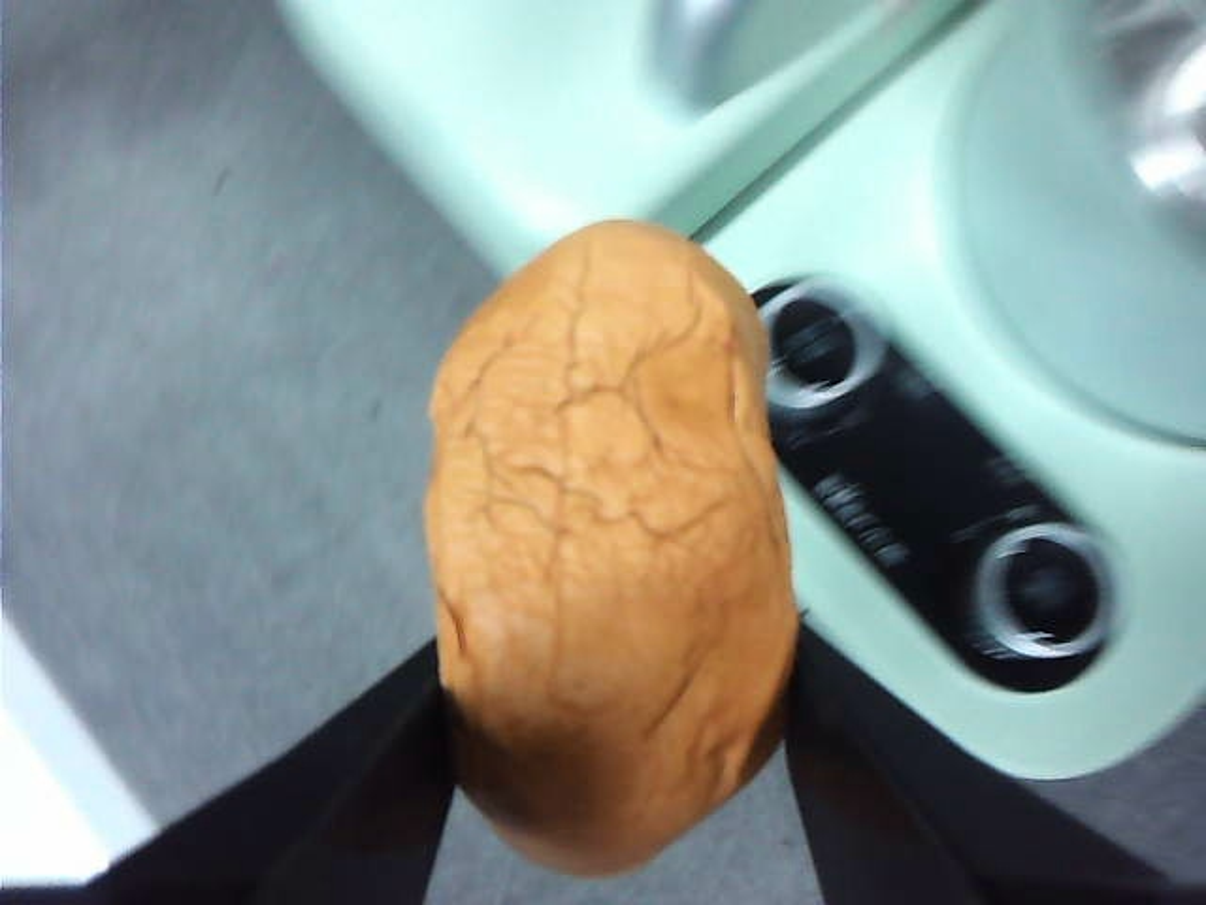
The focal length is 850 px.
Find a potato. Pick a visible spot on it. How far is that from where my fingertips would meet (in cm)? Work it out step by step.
Where the fingertips would meet: at (625, 654), depth ≈ 12.3 cm
Potato: at (605, 547), depth ≈ 9.7 cm
Ahead = object depth - fingertip depth = 9.7 - 12.3 = -2.6 cm
Right of the fingertips ≈ -0.2 cm
Down from the fingertips ≈ -1.8 cm
Straight-line distance = √(ahead² + right² + down²) = √((-2.6)² + (-0.2)² + (-1.8)²) = 3.2 cm
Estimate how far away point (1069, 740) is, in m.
0.22
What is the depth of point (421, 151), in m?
0.25
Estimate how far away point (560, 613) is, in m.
0.10
